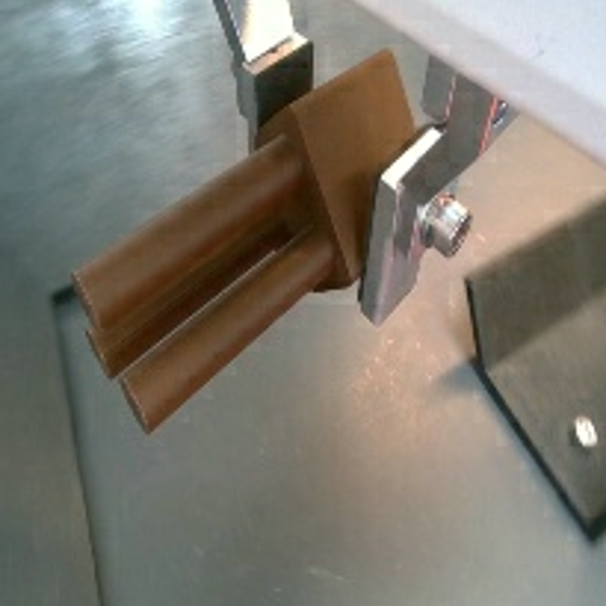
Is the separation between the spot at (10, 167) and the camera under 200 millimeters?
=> No.
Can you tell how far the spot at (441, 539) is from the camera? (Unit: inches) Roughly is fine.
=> That's 8 inches.
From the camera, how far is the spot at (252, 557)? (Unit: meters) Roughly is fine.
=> Roughly 0.21 meters from the viewpoint.
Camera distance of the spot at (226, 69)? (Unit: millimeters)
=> Close to 302 millimeters.
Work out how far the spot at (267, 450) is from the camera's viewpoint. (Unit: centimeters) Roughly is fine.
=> 23 centimeters or so.
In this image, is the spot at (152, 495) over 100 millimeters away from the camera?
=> Yes.
